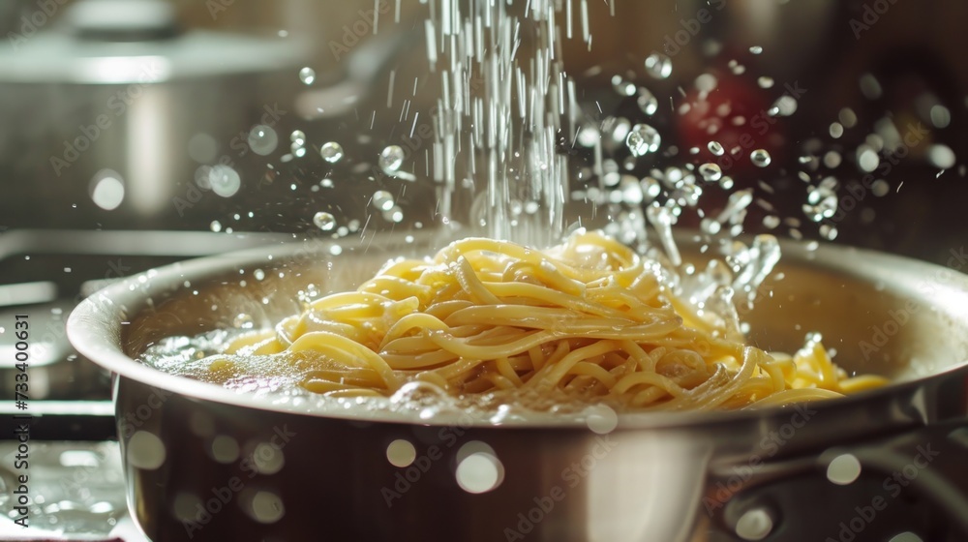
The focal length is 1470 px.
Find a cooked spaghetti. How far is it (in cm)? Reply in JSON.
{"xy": [534, 335], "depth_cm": 37.7}
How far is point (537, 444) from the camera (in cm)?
32.1
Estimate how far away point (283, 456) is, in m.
0.33
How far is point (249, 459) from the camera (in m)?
0.33
